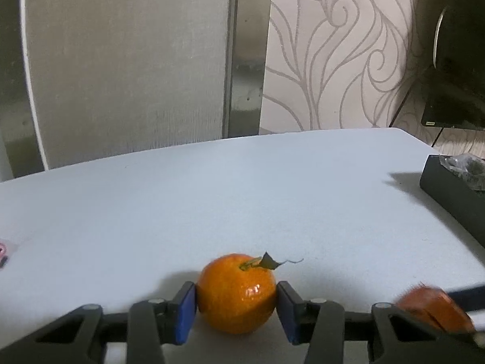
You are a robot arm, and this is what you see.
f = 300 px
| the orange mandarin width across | 38 mm. |
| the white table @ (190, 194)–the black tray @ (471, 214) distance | 297 mm. |
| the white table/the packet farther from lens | The white table. |
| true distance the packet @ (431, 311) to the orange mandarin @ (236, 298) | 113 mm. |
